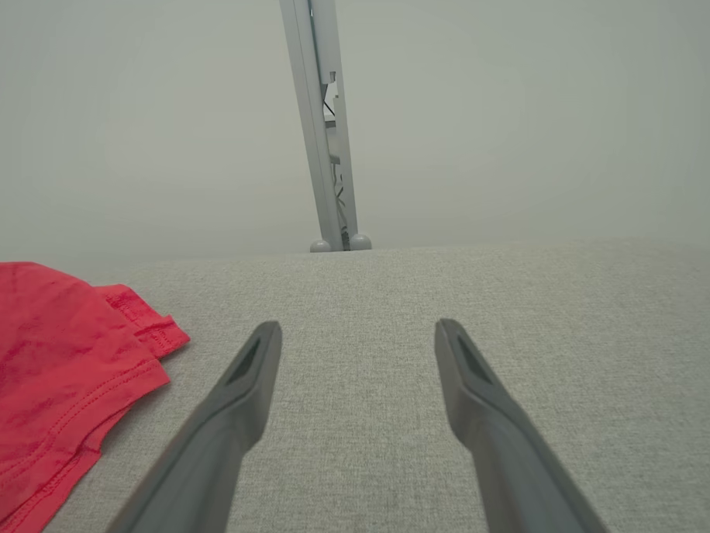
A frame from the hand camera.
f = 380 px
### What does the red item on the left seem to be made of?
Fabric, with stitched seams

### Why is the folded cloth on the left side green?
The cloth on the left is red, not green.

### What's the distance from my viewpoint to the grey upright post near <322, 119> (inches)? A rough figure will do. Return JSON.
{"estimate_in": 24}

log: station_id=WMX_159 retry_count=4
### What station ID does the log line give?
The station ID in the log line is WMX_159.

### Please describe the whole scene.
Two grey gripper fingers reach over a grey, textured surface that is mostly empty. A piece of red stitched cloth lies at the left edge. Behind the surface, a grey post stands in front of a plain pale background.

